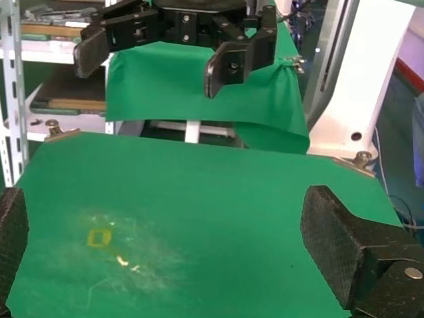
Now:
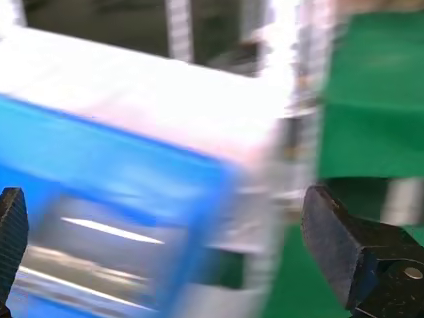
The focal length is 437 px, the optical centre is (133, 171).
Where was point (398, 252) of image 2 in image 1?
on the gripper
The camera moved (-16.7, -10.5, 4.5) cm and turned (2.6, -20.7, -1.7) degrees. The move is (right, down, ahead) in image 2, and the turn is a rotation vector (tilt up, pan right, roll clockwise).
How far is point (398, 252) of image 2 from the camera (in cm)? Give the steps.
Match in image 1: it moves with the camera, so can't triangulate
Estimated depth ≈ 11.5 cm
